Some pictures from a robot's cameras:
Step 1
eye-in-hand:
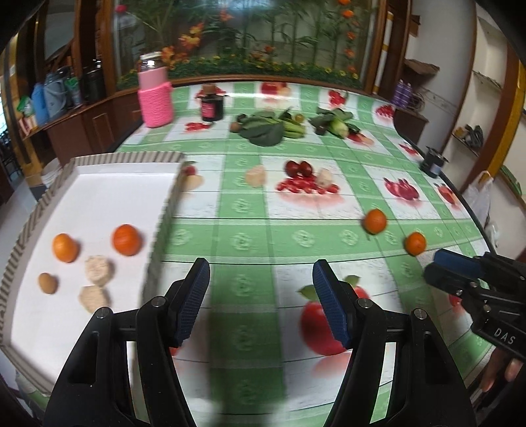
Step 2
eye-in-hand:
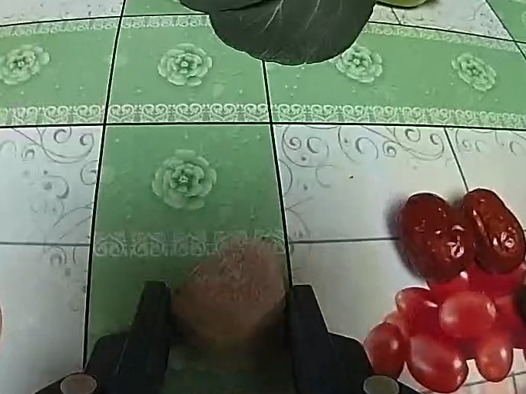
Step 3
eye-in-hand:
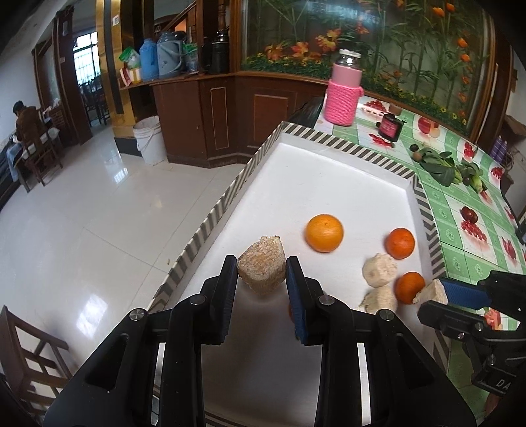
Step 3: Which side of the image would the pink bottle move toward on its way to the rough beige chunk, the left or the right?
Left
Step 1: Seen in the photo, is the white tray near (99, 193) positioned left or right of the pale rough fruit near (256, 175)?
Left
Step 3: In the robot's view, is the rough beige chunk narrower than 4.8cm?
Yes
